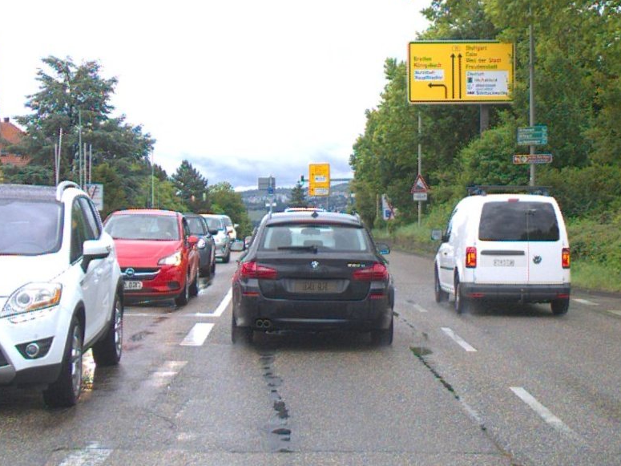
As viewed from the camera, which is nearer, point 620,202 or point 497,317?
point 497,317

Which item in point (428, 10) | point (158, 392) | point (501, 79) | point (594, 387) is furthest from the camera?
point (501, 79)

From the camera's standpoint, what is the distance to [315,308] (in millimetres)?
13382

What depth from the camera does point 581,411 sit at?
390 inches

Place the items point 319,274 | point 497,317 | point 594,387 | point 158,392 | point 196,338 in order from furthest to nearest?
point 497,317 > point 196,338 > point 319,274 > point 594,387 > point 158,392

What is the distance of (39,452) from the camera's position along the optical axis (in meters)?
8.13

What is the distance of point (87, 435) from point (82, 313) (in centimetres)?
152

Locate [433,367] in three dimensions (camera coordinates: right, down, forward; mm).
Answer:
(1213, 1263, 12737)

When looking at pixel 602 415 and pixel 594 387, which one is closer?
pixel 602 415

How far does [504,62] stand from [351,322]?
3085 centimetres

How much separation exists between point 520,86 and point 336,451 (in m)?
30.9

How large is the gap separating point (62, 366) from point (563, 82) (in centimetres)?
3009

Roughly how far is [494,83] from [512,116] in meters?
5.24

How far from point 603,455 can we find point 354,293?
18.4 ft

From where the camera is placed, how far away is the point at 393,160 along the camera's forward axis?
2991 inches

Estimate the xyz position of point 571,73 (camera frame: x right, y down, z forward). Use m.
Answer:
(7.75, -4.52, 38.15)

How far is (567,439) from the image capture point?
8622 mm

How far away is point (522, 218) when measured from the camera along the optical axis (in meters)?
19.1

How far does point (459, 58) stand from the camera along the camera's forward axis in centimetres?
4307

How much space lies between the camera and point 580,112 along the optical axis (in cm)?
3743

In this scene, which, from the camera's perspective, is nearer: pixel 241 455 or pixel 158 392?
pixel 241 455

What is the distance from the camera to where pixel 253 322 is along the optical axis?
13.6m

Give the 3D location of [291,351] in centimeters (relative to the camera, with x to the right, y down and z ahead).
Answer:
(-20, 123, 1414)
